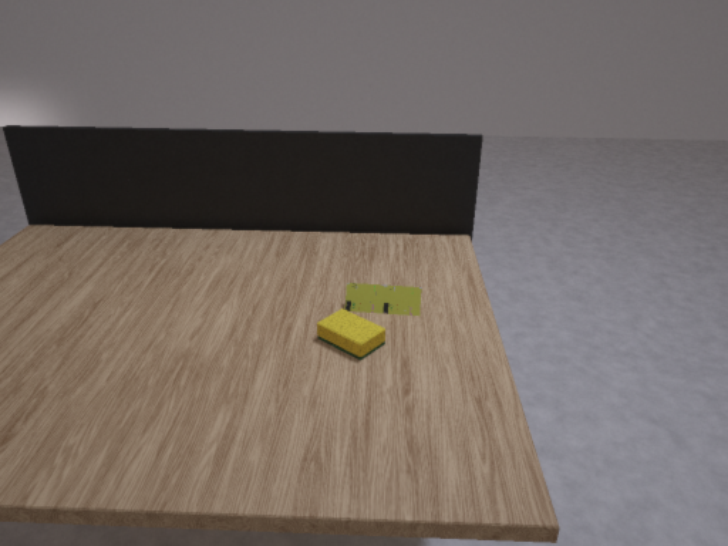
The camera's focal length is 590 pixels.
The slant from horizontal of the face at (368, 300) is 57°.
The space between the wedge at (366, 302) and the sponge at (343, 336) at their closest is 4.7 cm.
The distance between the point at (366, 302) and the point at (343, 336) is 15.2 cm.
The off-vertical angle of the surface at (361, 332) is 89°.
